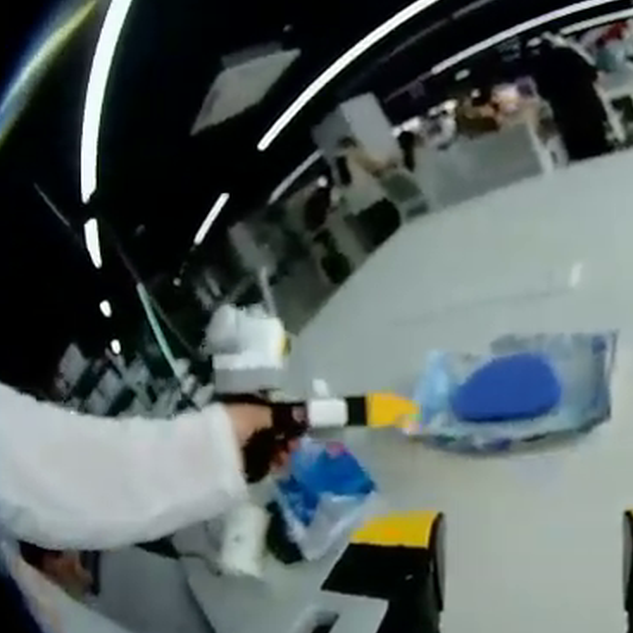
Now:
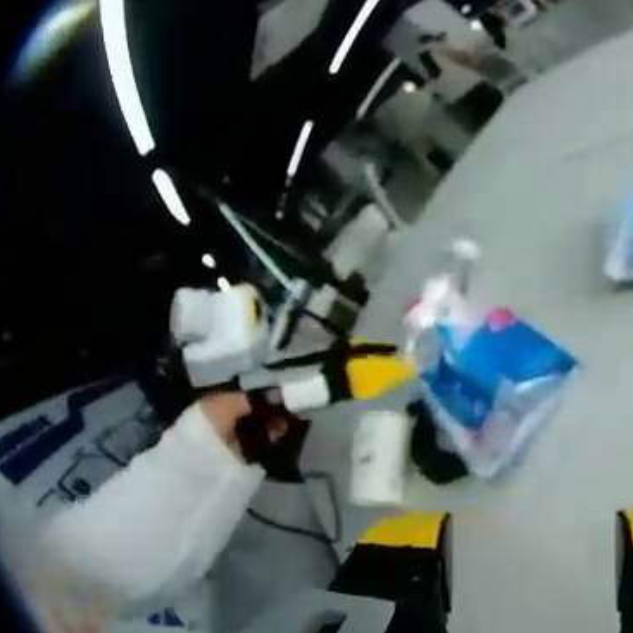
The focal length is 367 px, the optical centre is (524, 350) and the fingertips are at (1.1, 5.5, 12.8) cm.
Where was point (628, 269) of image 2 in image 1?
[417, 426]
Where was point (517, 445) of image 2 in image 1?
[332, 541]
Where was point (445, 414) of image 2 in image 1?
[291, 513]
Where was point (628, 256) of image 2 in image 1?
[419, 415]
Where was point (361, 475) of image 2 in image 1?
[234, 550]
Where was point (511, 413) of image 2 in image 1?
[328, 516]
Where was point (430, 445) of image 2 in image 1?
[280, 535]
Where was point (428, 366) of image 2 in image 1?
[285, 476]
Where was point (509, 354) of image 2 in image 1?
[336, 476]
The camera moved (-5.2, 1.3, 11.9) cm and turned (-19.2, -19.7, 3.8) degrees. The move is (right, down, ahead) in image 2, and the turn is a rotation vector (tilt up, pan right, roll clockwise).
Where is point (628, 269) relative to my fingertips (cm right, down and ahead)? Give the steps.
In image 1: (417, 426)
Lens distortion: too large to triangulate
Depth ≈ 24.2 cm
Right of the camera ≈ 7.2 cm
Down from the camera ≈ -5.6 cm
From the fingertips = (right, down, depth) - fingertips = (7.2, -5.6, 24.2) - (1.1, 5.5, 12.8) = (6.1, -11.1, 11.4) cm
Between the fingers? no
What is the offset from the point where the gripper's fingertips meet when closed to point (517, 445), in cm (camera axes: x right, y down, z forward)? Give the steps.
In image 1: (332, 541)
Lens distortion: too large to triangulate
Depth ≈ 23.4 cm
Right of the camera ≈ -0.4 cm
Down from the camera ≈ 6.2 cm
From the fingertips = (right, down, depth) - fingertips = (-0.4, 6.2, 23.4) - (1.1, 5.5, 12.8) = (-1.5, 0.7, 10.6) cm
Between the fingers? no
